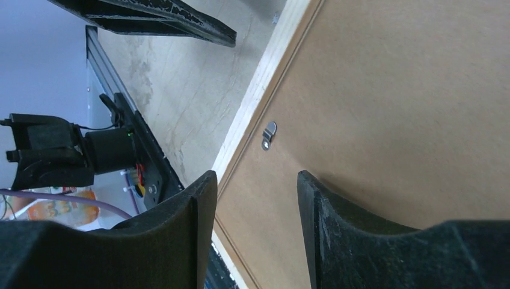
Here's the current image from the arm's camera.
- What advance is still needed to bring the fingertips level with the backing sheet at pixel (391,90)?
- 1.7 cm.
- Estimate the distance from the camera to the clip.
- 18.4 cm.
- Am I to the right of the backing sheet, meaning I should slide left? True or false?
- False.
